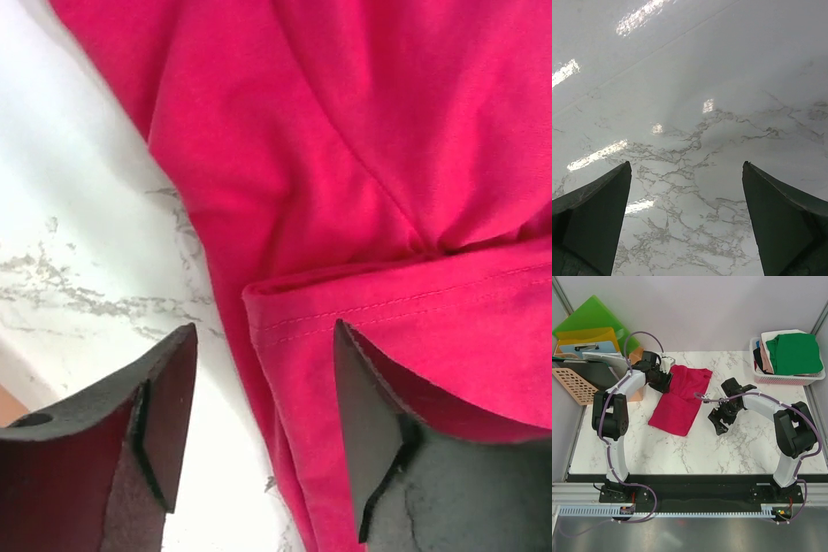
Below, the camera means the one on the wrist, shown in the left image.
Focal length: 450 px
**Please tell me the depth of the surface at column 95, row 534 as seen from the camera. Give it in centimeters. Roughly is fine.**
~7 cm.

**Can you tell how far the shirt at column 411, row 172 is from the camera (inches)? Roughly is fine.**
~7 in.

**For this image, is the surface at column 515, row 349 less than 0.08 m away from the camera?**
No.

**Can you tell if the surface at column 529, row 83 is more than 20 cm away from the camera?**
No.

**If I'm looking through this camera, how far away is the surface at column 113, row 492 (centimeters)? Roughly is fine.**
~7 cm.

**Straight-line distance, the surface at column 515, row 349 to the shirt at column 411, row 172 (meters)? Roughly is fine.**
~0.09 m.

